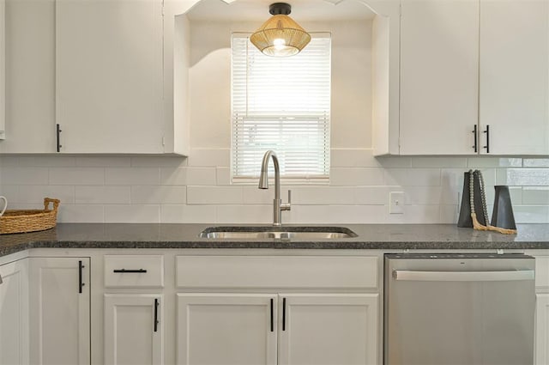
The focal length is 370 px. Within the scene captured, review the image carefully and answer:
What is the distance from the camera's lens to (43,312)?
1.61 meters

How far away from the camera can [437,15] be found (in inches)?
74.2

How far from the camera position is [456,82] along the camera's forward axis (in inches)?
74.3

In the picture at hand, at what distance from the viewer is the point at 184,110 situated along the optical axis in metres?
2.12

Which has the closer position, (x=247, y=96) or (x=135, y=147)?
(x=135, y=147)

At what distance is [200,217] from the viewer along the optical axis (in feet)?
7.25

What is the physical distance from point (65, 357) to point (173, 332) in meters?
0.48

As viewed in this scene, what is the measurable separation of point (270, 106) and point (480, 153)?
116 centimetres

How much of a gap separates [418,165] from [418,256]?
0.76 metres

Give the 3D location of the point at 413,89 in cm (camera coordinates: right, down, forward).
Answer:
(71, -47, 190)

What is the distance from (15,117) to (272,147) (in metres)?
1.35

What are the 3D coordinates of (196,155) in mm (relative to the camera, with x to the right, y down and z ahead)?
(-464, -162, 2209)

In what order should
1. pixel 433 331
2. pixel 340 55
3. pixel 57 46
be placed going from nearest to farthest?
pixel 433 331, pixel 57 46, pixel 340 55

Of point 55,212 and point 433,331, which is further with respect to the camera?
point 55,212

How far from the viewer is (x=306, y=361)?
162 centimetres

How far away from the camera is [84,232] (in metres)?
1.85

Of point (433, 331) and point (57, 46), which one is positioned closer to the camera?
point (433, 331)

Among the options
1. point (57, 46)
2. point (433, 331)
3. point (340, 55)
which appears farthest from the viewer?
point (340, 55)

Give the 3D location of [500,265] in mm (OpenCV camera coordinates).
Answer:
(962, 354, 1591)

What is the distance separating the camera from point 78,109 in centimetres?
187

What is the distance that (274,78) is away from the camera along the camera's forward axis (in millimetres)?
2223

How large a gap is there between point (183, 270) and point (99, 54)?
45.5 inches

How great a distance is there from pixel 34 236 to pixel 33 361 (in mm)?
536
